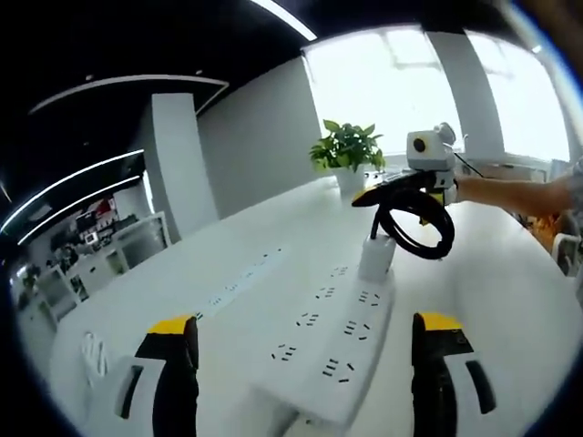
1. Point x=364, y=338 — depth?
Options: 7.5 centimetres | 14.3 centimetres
14.3 centimetres
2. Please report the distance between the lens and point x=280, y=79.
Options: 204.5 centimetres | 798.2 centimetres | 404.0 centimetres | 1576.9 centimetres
204.5 centimetres
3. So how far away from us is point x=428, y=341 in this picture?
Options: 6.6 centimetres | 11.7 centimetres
6.6 centimetres
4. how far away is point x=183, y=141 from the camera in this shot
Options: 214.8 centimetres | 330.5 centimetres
214.8 centimetres
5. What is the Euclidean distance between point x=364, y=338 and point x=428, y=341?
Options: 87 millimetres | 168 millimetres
87 millimetres
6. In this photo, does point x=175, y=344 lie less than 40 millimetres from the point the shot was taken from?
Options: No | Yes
No
